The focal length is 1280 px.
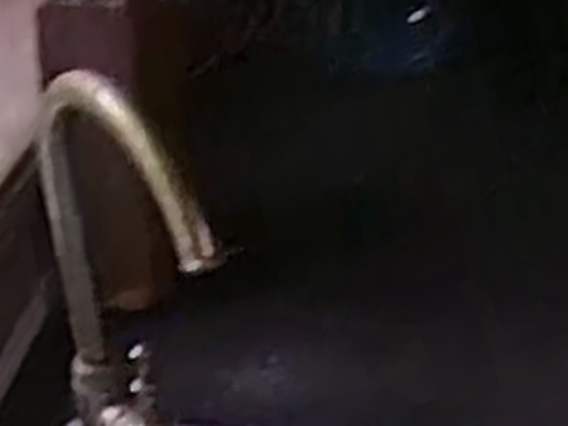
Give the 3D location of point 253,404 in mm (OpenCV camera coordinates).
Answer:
(-21, 135, 895)

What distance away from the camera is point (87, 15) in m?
0.874

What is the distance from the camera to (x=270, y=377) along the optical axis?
89.9 cm

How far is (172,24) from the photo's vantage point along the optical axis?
0.921 m

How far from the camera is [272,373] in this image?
0.900 metres

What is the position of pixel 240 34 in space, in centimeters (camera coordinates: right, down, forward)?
(-3.3, -13.7, 99.4)

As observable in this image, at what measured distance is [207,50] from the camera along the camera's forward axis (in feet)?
3.138

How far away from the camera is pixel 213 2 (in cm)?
97.3

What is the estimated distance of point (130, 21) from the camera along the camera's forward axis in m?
0.887

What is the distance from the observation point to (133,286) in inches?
35.79

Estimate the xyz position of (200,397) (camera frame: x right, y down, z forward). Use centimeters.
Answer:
(-5.8, 12.7, 87.7)

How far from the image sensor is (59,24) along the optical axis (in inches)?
34.04

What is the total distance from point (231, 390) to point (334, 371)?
7.9 cm
